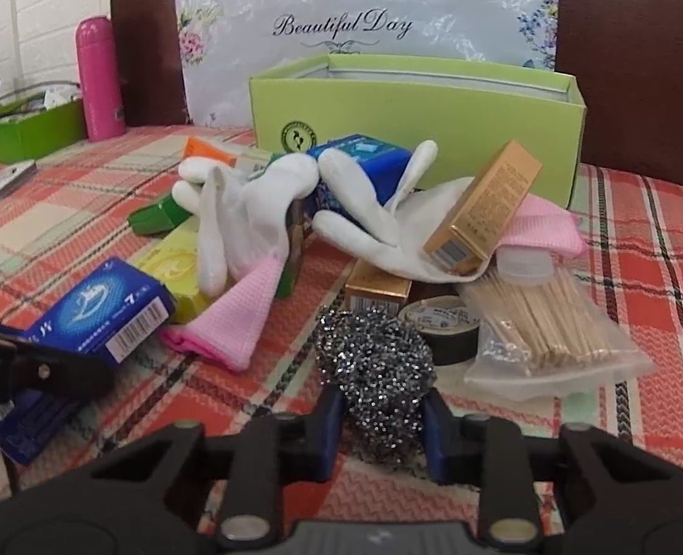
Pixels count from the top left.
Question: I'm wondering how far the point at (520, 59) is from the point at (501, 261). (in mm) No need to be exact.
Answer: 316

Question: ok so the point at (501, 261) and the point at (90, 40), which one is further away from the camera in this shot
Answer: point at (90, 40)

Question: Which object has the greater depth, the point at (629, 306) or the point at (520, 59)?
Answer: point at (520, 59)

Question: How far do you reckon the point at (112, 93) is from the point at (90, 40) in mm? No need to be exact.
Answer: 94

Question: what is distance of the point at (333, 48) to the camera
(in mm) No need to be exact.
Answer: 487

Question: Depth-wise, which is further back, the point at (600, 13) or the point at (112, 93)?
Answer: point at (112, 93)

